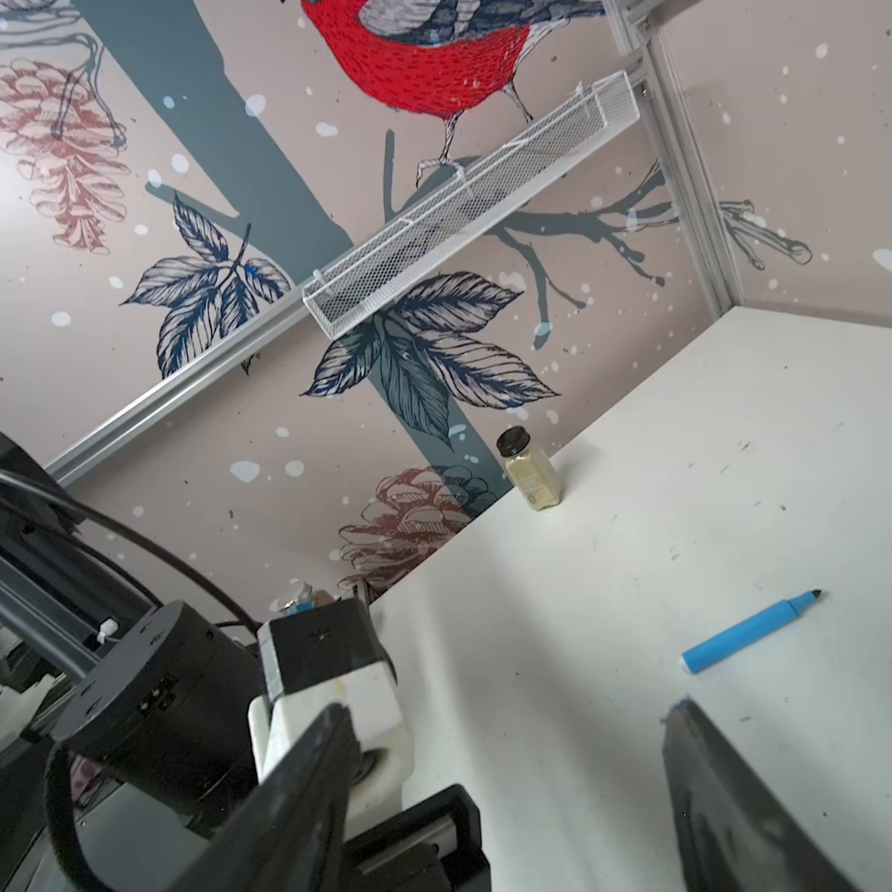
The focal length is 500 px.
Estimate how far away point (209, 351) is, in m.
0.586
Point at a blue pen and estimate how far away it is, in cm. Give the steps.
Pixel: (777, 615)
Opposite edges: (685, 665), (821, 594)
Apparent size = sqrt((821 - 685)**2 + (665 - 594)**2) = 153 px
Physical size ~ 12.0 cm
Distance = focal length * physical size / apparent size = 500 * 12.0 / 153 = 39.2 cm
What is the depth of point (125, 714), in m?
0.181
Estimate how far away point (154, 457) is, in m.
0.632
